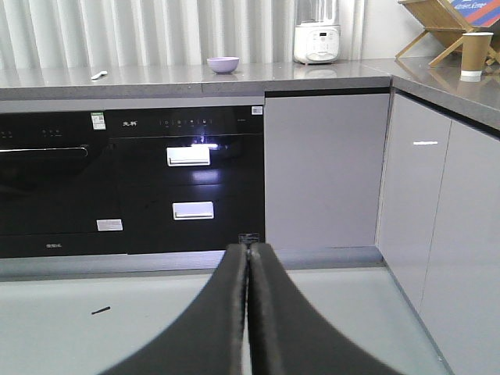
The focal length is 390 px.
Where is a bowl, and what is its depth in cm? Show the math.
Location: (224, 64)
Edges: (208, 65), (237, 65)
Apparent size = 237 - 208 = 29 px
Physical size ≈ 12.0 cm
Distance from the camera = focal length * physical size / apparent size = 390 * 12.0 / 29 = 161.4 cm
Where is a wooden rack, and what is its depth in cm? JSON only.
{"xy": [437, 26], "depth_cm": 170.2}
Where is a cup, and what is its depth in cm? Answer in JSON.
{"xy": [476, 53], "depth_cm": 122.4}
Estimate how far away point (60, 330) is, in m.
1.417
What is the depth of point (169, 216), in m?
1.574
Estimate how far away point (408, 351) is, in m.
1.244
